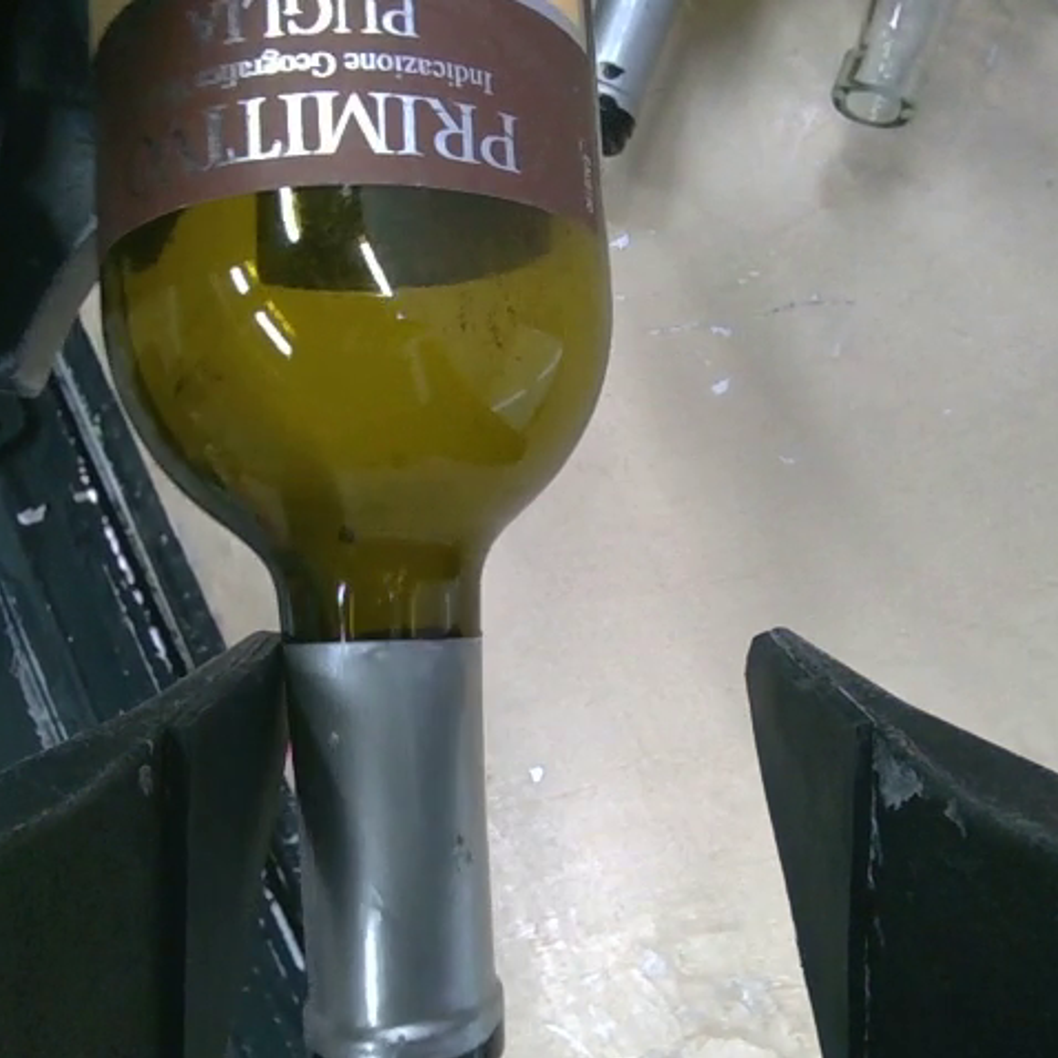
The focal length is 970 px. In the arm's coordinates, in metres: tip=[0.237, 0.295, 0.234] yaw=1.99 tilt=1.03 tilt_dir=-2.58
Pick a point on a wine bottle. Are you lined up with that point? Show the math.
Wine bottle: pixel (353, 222)
Where the gripper would land if lowered straight down: (521, 645)
Gap right in the picture ≈ -0.010 m
Gap up in the picture ≈ 0.051 m
Picture right, in the arm's axes = (cos(yaw), sin(yaw)) = (cos(1.99), sin(1.99)) = (-0.407, 0.913)
Picture up, in the arm's axes = (-sin(yaw), cos(yaw)) = (-0.913, -0.407)
Move = gap right × picture right + gap up × picture up = -0.010 × (-0.407, 0.913) + 0.051 × (-0.913, -0.407) = (-0.042, -0.030) m
Goal = tip + move = (0.237, 0.295) + (-0.042, -0.030) = (0.195, 0.265) m
Length of the move = √((-0.042)² + (-0.030)²) = 0.052 m
Lined up (within 0.02 m)? 0.052 ≥ 0.02, so no
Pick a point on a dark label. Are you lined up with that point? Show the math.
Dark label: pixel (262, 94)
Where the gripper would land if lowered straight down: (521, 645)
Gap right in the picture ≈ -0.020 m
Gap up in the picture ≈ 0.066 m
Picture right, in the arm's axes = (cos(yaw), sin(yaw)) = (cos(1.99), sin(1.99)) = (-0.407, 0.913)
Picture up, in the arm's axes = (-sin(yaw), cos(yaw)) = (-0.913, -0.407)
Move = gap right × picture right + gap up × picture up = -0.020 × (-0.407, 0.913) + 0.066 × (-0.913, -0.407) = (-0.052, -0.045) m
Goal = tip + move = (0.237, 0.295) + (-0.052, -0.045) = (0.185, 0.250) m
Length of the move = √((-0.052)² + (-0.045)²) = 0.069 m
Lined up (within 0.02 m)? 0.069 ≥ 0.02, so no
